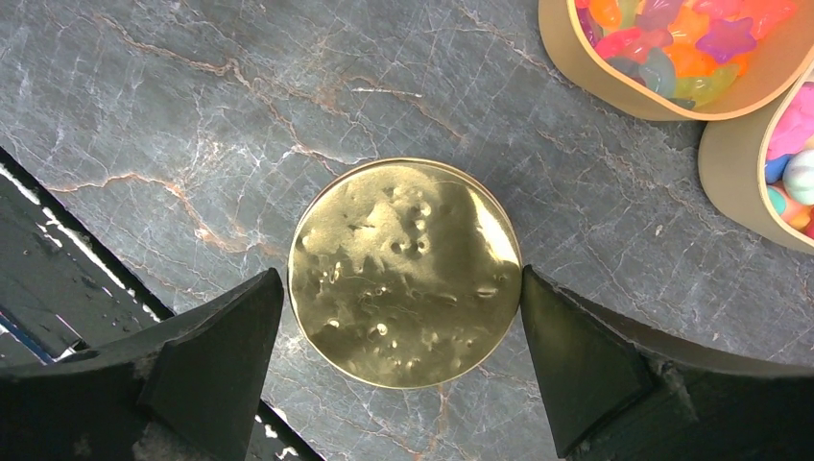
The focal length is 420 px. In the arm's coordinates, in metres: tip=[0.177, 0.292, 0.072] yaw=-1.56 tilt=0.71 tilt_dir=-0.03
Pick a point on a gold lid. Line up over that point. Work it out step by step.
Gold lid: pixel (405, 254)
Where the gripper would land: (400, 278)
Error right in the image ≈ 0.001 m
Error up in the image ≈ 0.010 m
Image right, in the arm's axes = (cos(yaw), sin(yaw)) = (cos(-1.56), sin(-1.56)) = (0.011, -1.000)
Image up, in the arm's axes = (-sin(yaw), cos(yaw)) = (1.000, 0.011)
Move = error right × image right + error up × image up = 0.001 × (0.011, -1.000) + 0.010 × (1.000, 0.011) = (0.010, -0.001) m
New position = tip + move = (0.177, 0.292) + (0.010, -0.001) = (0.187, 0.291) m
Distance to move = √(0.010² + (-0.001)²) = 0.010 m
Lined up before moving (within 0.02 m)? 0.010 < 0.02, so yes
